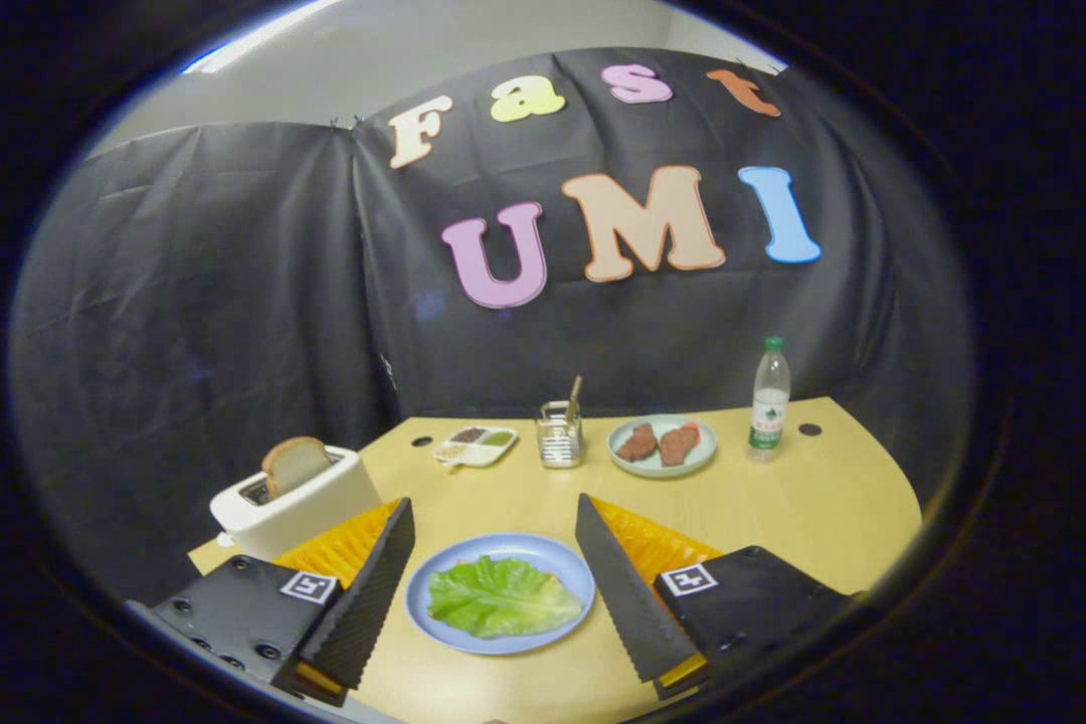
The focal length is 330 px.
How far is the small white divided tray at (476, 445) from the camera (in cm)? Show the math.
Actual size ≈ 16.9 cm
Opposite edges: (435, 446), (511, 446)
Size in pixels = 511 − 435 = 76 px
Distance from the camera = focal length × actual size ÷ size in pixels = 330 × 16.9 ÷ 76 = 73.4 cm
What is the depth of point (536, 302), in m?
0.877
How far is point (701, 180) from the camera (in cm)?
57.2
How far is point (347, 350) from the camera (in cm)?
98.7
